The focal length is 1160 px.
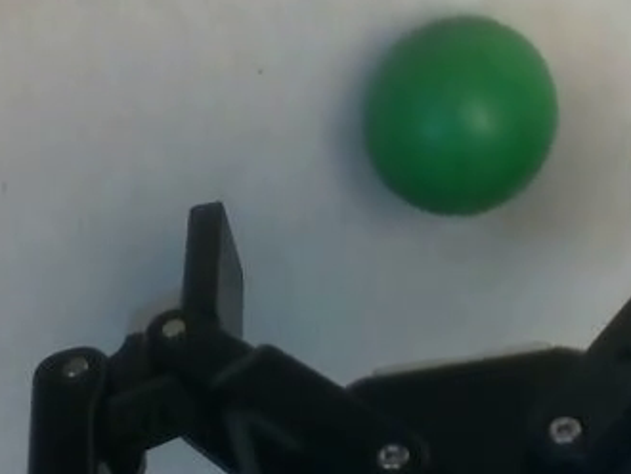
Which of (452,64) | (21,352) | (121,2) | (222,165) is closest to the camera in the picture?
(452,64)

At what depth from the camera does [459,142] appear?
0.25 m

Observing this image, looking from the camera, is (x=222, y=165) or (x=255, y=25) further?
(x=222, y=165)

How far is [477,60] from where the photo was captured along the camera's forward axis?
9.90 inches

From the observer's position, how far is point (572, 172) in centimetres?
30.3

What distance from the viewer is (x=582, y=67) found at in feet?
0.94

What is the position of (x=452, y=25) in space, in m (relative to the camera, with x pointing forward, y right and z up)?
(0.260, 0.030, 0.046)

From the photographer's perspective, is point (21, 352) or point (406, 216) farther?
point (21, 352)

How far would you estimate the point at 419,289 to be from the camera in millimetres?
323

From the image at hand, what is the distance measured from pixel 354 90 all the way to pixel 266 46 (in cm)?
2.4

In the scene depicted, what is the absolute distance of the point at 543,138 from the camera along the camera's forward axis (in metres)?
0.26

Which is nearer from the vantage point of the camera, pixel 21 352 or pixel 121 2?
pixel 121 2

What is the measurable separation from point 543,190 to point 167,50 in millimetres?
103

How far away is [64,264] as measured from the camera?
31.4cm

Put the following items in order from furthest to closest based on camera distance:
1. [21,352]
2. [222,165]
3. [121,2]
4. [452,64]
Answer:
[21,352], [222,165], [121,2], [452,64]

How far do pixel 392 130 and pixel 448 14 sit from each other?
38 mm

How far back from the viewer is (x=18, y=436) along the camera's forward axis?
35.0 cm

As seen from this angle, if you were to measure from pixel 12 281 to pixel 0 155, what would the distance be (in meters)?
0.04

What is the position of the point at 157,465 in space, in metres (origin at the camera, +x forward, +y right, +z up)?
(0.360, -0.050, -0.072)

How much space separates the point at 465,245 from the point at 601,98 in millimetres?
52

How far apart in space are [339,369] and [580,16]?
12.1cm

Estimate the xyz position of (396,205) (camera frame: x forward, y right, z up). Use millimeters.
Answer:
(307, 21, 8)

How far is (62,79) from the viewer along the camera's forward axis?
283 mm
